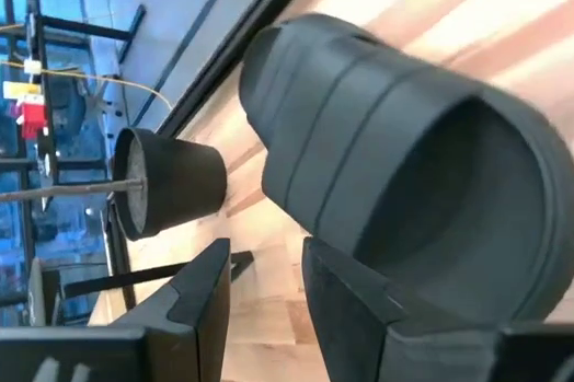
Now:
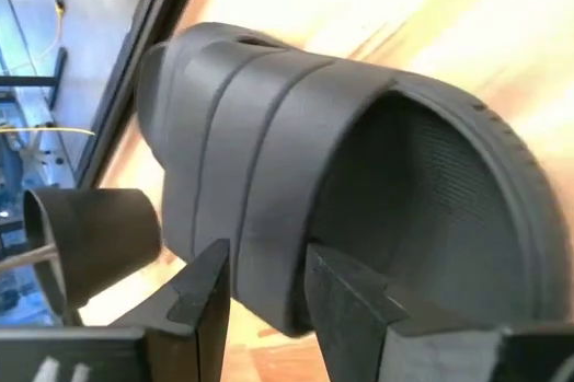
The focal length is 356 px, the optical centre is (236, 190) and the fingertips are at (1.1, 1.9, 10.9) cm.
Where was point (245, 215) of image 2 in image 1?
[334, 183]
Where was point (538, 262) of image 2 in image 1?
[549, 256]
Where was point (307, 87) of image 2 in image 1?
[410, 85]
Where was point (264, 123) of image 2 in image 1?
[369, 109]
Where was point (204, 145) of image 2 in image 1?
[315, 121]
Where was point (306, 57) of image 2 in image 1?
[410, 61]
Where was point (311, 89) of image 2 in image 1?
[413, 87]
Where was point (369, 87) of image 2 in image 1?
[459, 92]
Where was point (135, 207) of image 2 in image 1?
[208, 162]
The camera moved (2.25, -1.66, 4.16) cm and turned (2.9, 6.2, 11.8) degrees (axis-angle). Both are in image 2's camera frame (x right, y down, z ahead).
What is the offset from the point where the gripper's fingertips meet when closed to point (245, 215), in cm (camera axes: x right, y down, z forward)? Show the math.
Same point in image 1: (334, 183)
Lens distortion: small
Corrected for the turn = (334, 183) rotated by (-2.9, -6.2, -11.8) degrees = (292, 185)
Disparity in x = 292 - 245 = 47 px
Pixels from centre = 292 - 236 = 56 px
Depth = (focal length * move right - pixels from centre * move ahead) / disparity = (356 * 2.25 - 56 * 4.16) / 47 = (801 - 232.96) / 47 = 568.04 / 47 = 12.1 cm
Right of the camera = (x - centre x) * depth / focal length = (245 - 236) * 12.1 / 356 = 0.3 cm
Down from the camera = (y - centre y) * depth / focal length = (215 - 190) * 12.1 / 356 = 0.8 cm
From the fingertips = (right, down, depth) - fingertips = (0.3, 0.8, 12.1) - (1.1, 1.9, 10.9) = (-0.8, -1.1, 1.2) cm
Would closing now pinch that exact spot? maybe
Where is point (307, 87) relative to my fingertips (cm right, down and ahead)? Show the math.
Same point in image 1: (410, 85)
Lens distortion: small
Corrected for the turn = (410, 85) rotated by (-2.9, -6.2, -11.8) degrees = (341, 81)
Disparity in x = 341 - 307 = 34 px
Pixels from centre = 341 - 236 = 105 px
Depth = (focal length * move right - pixels from centre * move ahead) / disparity = (356 * 2.25 - 105 * 4.16) / 34 = (801 - 436.8) / 34 = 364.2 / 34 = 10.7 cm
Right of the camera = (x - centre x) * depth / focal length = (307 - 236) * 10.7 / 356 = 2.1 cm
Down from the camera = (y - centre y) * depth / focal length = (87 - 190) * 10.7 / 356 = -3.1 cm
From the fingertips = (right, down, depth) - fingertips = (2.1, -3.1, 10.7) - (1.1, 1.9, 10.9) = (1.0, -5.0, -0.2) cm
Would closing now pinch that exact spot? no
